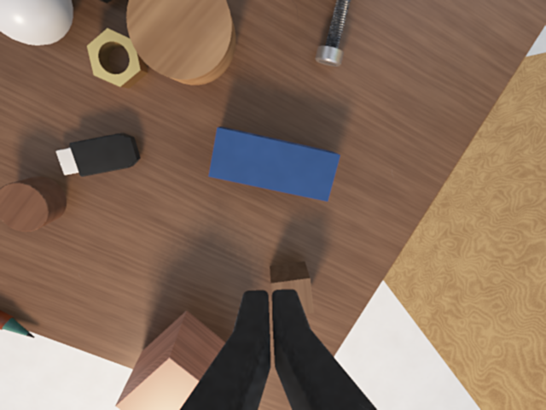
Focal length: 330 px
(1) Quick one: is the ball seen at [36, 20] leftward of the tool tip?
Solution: Yes
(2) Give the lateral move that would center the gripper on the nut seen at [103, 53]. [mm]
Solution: 90 mm left
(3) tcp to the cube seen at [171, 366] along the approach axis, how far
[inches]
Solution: 2.4 in
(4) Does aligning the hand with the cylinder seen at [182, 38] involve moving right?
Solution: No
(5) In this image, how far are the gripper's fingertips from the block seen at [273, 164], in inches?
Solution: 3.9 in
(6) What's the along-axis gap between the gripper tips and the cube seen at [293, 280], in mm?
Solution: 86 mm
